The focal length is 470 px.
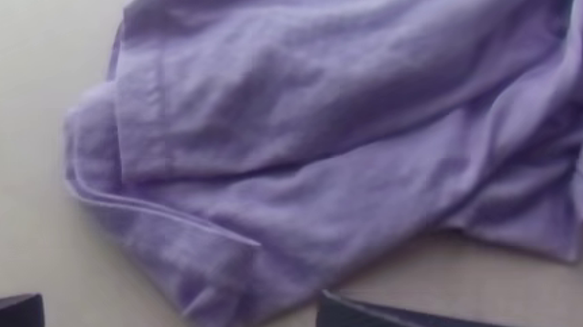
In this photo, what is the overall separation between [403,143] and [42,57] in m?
0.195

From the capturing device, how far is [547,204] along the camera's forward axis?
0.218m

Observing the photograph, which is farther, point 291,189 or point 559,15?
point 559,15

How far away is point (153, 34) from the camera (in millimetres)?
221

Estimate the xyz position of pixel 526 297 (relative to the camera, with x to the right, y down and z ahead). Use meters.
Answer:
(0.121, 0.063, 0.206)

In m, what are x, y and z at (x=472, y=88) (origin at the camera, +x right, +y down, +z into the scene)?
(0.095, -0.038, 0.227)

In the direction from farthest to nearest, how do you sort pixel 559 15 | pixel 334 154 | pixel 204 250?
pixel 559 15 → pixel 334 154 → pixel 204 250

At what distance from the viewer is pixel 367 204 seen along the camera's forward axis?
7.90 inches

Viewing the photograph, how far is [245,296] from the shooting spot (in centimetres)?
18.5

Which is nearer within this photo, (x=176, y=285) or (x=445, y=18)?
(x=176, y=285)

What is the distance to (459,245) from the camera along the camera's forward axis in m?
0.212

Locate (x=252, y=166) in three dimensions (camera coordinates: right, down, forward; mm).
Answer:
(-17, 1, 204)

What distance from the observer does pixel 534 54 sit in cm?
24.2

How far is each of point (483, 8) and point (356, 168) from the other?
12.0 centimetres

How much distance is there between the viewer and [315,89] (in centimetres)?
21.0

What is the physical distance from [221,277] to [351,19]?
139mm

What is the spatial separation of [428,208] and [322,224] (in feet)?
0.157

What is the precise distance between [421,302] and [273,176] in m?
0.088

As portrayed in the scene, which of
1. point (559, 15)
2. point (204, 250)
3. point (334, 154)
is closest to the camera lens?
point (204, 250)

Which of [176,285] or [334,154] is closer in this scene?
[176,285]

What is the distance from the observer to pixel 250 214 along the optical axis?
19.6 cm

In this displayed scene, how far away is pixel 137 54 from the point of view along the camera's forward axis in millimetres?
214

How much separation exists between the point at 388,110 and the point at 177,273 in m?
0.120
